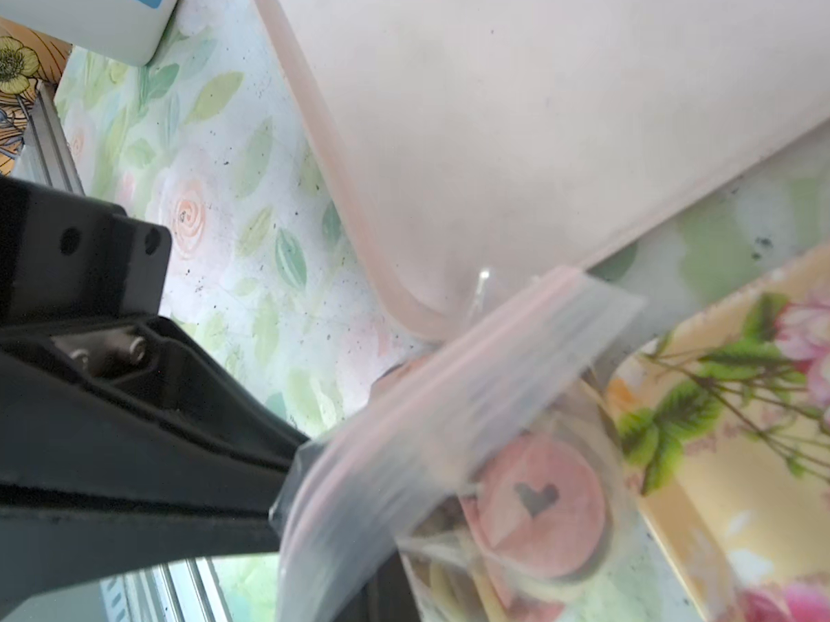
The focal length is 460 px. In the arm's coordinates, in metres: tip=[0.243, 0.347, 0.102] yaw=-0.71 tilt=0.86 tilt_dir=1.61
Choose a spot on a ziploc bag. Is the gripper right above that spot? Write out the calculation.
Ziploc bag: at (348, 534)
Spot straight below the gripper: (369, 543)
Gap right in the picture ≈ 0.008 m, ignoring height (the point only appears left of the landing spot because of the viewpoint)
Gap up in the picture ≈ 0.008 m
Picture right, in the arm's axes = (cos(yaw), sin(yaw)) = (cos(-0.71), sin(-0.71)) = (0.758, -0.652)
Picture up, in the arm's axes = (-sin(yaw), cos(yaw)) = (0.652, 0.758)
Move = gap right × picture right + gap up × picture up = 0.008 × (0.758, -0.652) + 0.008 × (0.652, 0.758) = (0.011, 0.001) m
Target = tip + move = (0.243, 0.347) + (0.011, 0.001) = (0.254, 0.348) m
Length of the move = √(0.011² + 0.001²) = 0.011 m
Lined up (within 0.02 m)? 0.011 < 0.02, so yes
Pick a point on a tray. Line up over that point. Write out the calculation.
Tray: at (826, 417)
Spot straight below the gripper: (369, 543)
Gap right in the picture ≈ 0.079 m
Gap up in the picture ≈ 0.022 m
Picture right, in the arm's axes = (cos(yaw), sin(yaw)) = (cos(-0.71), sin(-0.71)) = (0.758, -0.652)
Picture up, in the arm's axes = (-sin(yaw), cos(yaw)) = (0.652, 0.758)
Move = gap right × picture right + gap up × picture up = 0.079 × (0.758, -0.652) + 0.022 × (0.652, 0.758) = (0.074, -0.035) m
Target = tip + move = (0.243, 0.347) + (0.074, -0.035) = (0.317, 0.312) m
Length of the move = √(0.074² + (-0.035)²) = 0.082 m
Lined up already (within 0.02 m)? 0.082 ≥ 0.02, so no
